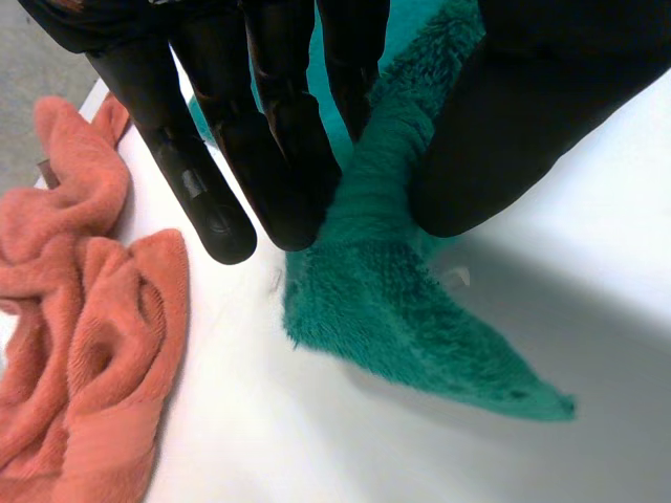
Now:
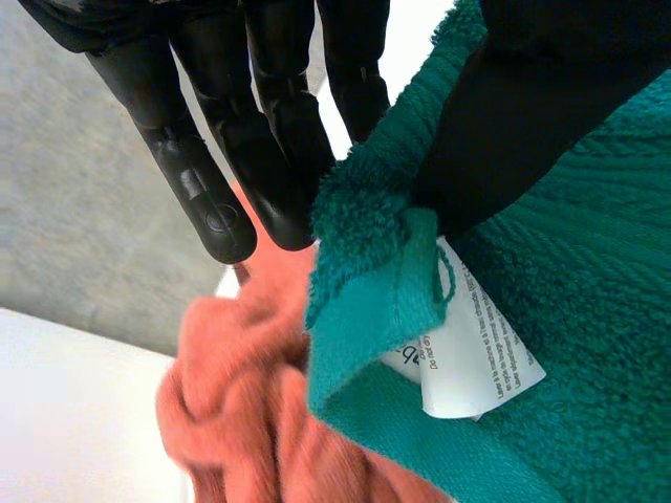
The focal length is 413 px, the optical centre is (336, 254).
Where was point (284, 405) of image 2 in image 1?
[88, 254]
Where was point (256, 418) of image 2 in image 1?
[66, 262]
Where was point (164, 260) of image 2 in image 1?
out of view
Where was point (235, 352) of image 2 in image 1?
[49, 223]
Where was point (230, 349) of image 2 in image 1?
[44, 220]
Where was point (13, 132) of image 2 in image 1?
out of view
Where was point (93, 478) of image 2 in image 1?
out of view
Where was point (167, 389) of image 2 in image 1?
out of view
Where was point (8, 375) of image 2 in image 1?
out of view
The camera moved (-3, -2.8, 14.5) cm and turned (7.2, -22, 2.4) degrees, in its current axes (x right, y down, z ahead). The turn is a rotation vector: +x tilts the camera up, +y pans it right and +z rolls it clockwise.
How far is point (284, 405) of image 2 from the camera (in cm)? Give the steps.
Match in image 1: (88, 254)
Lens distortion: small
Corrected for the turn = (88, 254) rotated by (-7.2, 22, -2.4) degrees = (271, 309)
Parallax in y = 309 - 405 = -96 px
Pixels from centre = 309 - 254 = 55 px
Depth = (focal length * move down - pixels from centre * move ahead) / parallax = (413 * (-2.8) - 55 * 14.5) / (-96) = (-1156.4 - 797.5) / (-96) = -1953.9 / (-96) = 20.4 cm
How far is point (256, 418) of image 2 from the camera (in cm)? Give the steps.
Match in image 1: (66, 262)
Lens distortion: small
Corrected for the turn = (66, 262) rotated by (-7.2, 22, -2.4) degrees = (254, 317)
Parallax in y = 317 - 418 = -101 px
Pixels from centre = 317 - 254 = 63 px
Depth = (focal length * move down - pixels from centre * move ahead) / parallax = (413 * (-2.8) - 63 * 14.5) / (-101) = (-1156.4 - 913.5) / (-101) = -2069.9 / (-101) = 20.5 cm
